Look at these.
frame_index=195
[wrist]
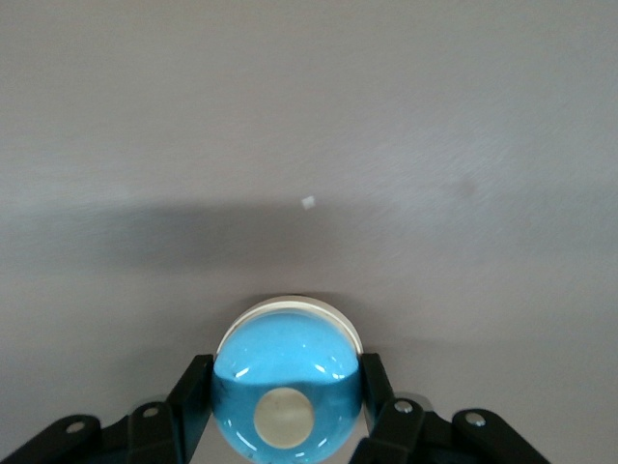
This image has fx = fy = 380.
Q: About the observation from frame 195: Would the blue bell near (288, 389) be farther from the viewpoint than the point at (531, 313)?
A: no
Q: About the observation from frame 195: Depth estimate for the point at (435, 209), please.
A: about 0.168 m
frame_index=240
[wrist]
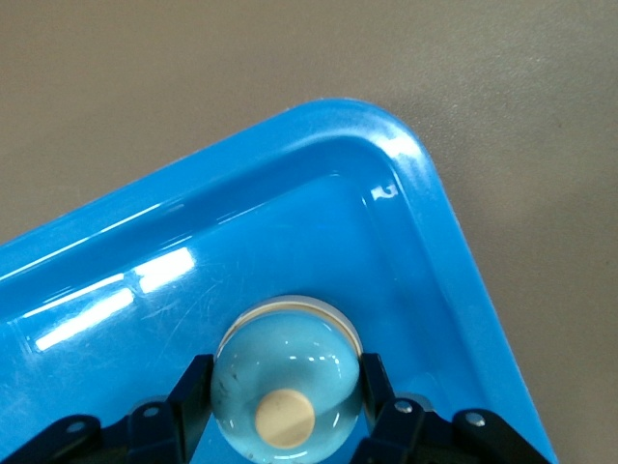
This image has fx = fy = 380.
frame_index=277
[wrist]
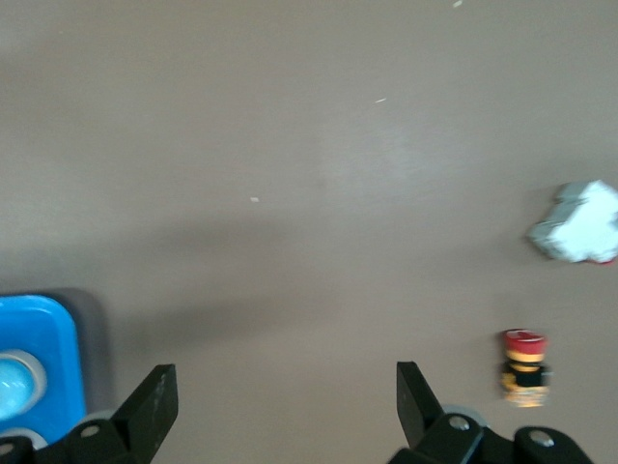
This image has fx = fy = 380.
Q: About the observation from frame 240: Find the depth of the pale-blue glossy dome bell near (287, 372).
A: about 0.127 m
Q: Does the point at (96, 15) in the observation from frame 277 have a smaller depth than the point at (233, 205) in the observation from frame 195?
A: no
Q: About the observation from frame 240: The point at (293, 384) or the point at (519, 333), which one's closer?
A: the point at (293, 384)
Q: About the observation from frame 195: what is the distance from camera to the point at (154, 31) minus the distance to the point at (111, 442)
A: about 0.064 m
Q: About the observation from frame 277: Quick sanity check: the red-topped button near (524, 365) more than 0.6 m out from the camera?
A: no
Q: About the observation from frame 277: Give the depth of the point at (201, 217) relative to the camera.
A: about 0.388 m
